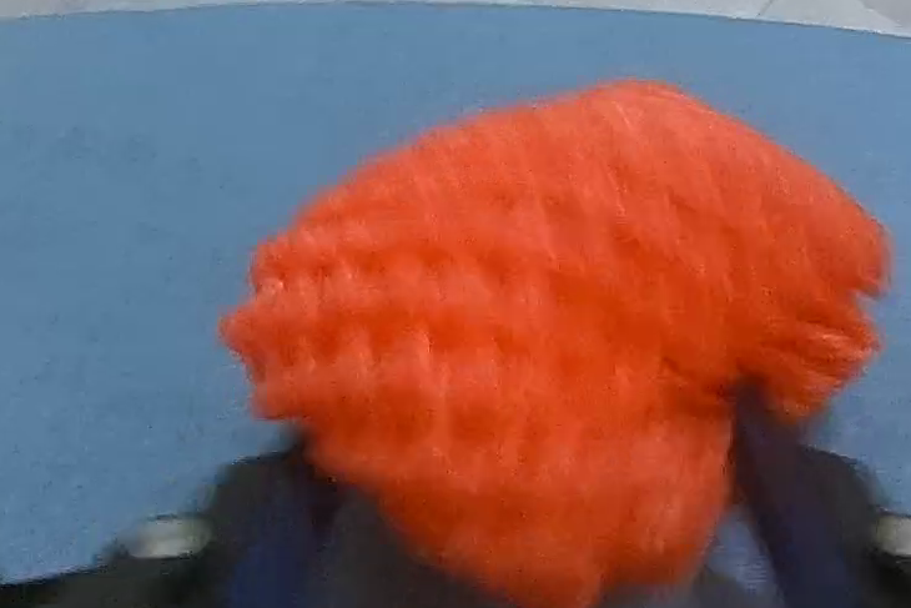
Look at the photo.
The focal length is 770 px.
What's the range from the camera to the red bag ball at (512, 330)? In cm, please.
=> 8.9 cm
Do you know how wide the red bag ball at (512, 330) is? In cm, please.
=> 6.6 cm
